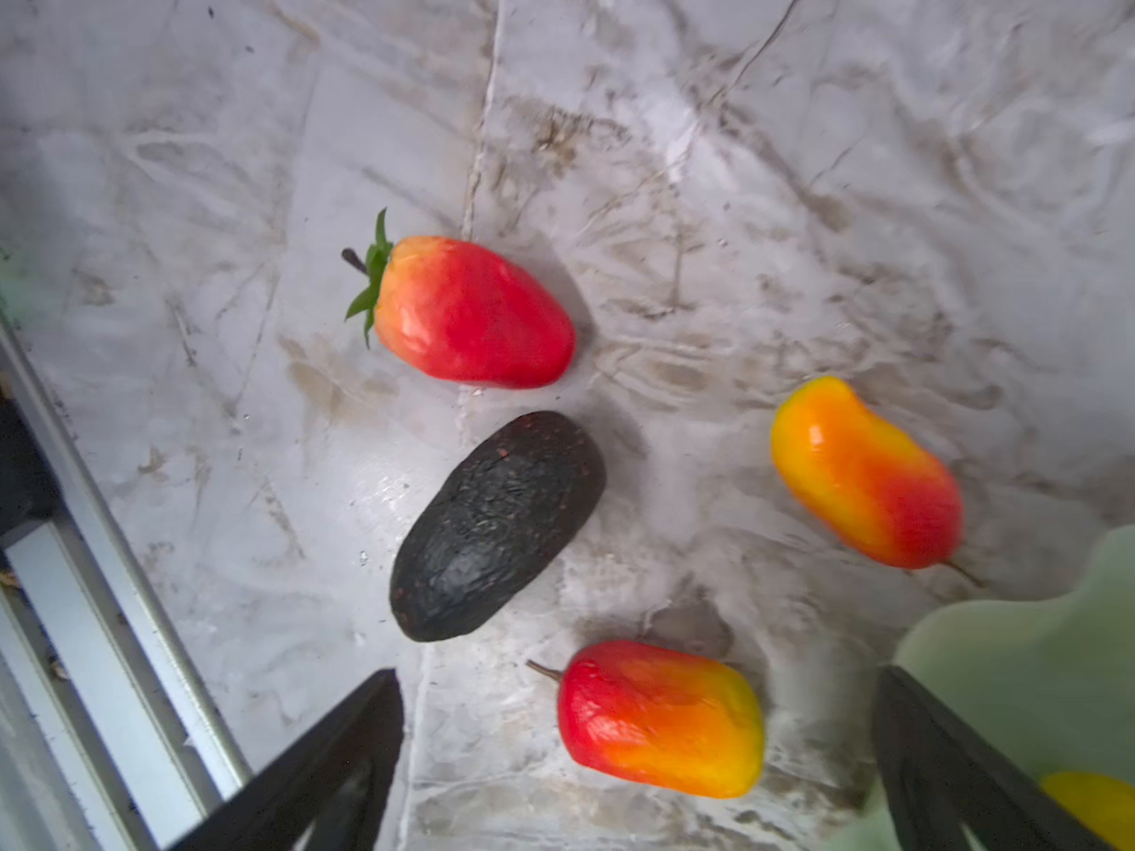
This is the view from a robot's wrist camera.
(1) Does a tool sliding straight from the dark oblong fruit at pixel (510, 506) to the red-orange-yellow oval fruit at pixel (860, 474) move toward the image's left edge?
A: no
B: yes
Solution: A
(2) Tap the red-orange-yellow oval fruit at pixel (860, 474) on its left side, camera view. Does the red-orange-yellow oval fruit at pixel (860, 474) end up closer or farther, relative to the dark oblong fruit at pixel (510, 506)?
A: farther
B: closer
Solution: A
